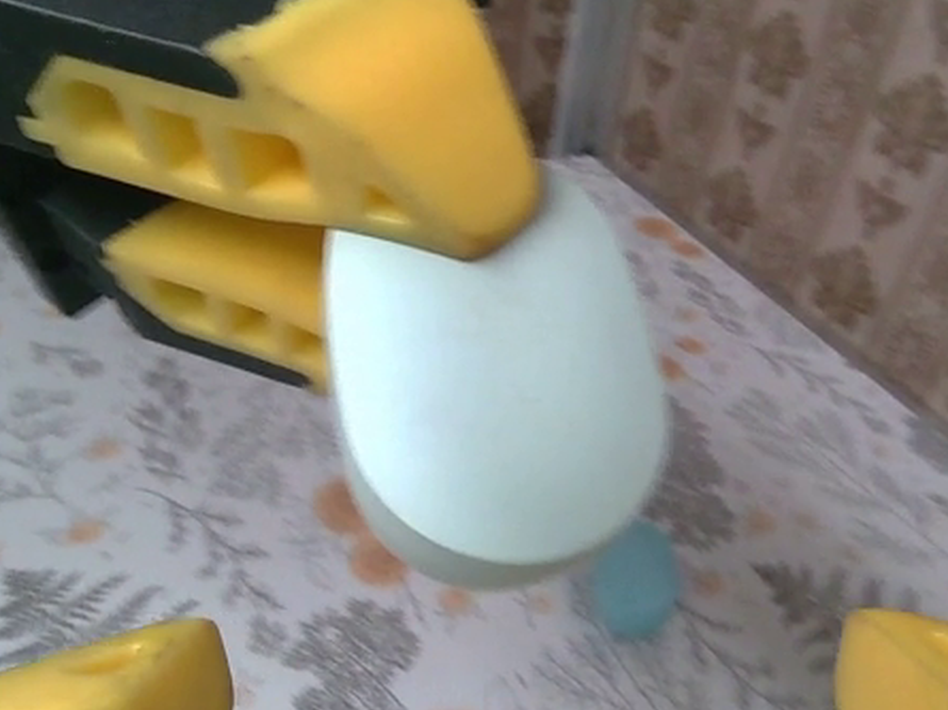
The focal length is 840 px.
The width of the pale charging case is 0.039 m.
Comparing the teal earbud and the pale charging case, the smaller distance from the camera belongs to the pale charging case.
